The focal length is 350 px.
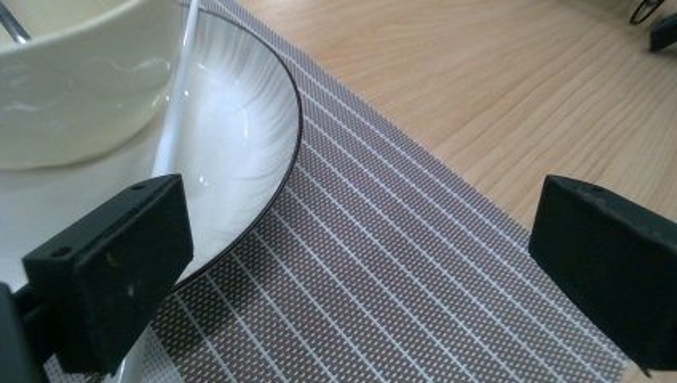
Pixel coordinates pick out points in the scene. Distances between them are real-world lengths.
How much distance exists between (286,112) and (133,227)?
10.3cm

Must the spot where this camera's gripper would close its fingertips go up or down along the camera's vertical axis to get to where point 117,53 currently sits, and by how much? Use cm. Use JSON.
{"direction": "up", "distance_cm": 3.9}

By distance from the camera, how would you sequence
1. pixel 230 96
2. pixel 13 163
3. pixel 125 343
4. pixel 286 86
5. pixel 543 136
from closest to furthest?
pixel 125 343
pixel 13 163
pixel 286 86
pixel 230 96
pixel 543 136

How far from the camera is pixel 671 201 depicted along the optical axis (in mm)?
193

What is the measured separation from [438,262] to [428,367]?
43mm

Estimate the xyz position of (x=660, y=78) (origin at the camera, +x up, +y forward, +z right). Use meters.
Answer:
(0.089, 0.272, 0.254)

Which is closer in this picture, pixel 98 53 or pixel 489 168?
pixel 98 53

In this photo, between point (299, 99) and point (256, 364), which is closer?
point (256, 364)

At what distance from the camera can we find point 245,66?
18.4 centimetres

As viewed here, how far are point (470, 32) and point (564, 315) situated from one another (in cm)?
22.3

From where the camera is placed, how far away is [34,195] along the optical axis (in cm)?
14.1

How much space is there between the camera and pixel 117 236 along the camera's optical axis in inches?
2.43

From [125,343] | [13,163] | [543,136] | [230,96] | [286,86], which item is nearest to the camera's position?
[125,343]

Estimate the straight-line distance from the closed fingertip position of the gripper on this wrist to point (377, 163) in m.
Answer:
0.076

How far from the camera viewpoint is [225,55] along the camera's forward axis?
0.618 feet

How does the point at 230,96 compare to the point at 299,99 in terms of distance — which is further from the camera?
the point at 230,96

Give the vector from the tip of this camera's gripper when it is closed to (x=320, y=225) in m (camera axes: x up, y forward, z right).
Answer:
(-0.020, 0.048, -0.013)

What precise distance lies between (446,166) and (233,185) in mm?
110

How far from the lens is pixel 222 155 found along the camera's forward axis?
0.535 ft

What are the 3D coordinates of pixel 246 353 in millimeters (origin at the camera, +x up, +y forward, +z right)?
(-57, 122, -32)

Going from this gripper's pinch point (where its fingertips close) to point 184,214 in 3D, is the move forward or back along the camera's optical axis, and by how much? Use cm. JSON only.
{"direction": "back", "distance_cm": 2.4}

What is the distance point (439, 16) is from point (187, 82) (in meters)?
0.210

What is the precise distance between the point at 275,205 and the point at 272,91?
5.7 centimetres

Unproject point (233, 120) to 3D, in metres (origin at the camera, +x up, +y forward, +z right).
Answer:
(0.036, 0.176, -0.053)

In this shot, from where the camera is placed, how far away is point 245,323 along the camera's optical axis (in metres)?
0.128

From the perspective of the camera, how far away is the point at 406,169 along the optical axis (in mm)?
181

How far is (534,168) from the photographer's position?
0.195 metres
